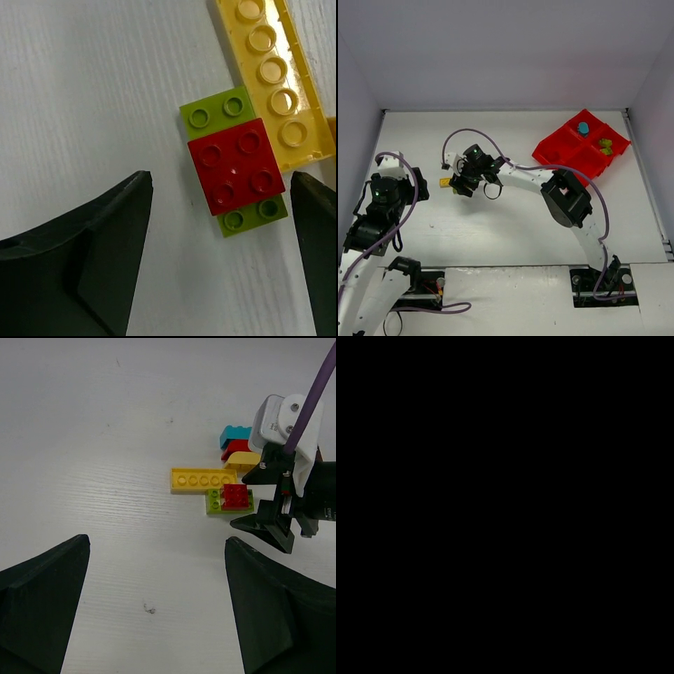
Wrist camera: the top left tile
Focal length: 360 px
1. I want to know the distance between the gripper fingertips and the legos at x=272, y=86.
About 52 millimetres straight-line.
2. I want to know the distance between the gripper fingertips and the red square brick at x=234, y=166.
About 14 millimetres straight-line.
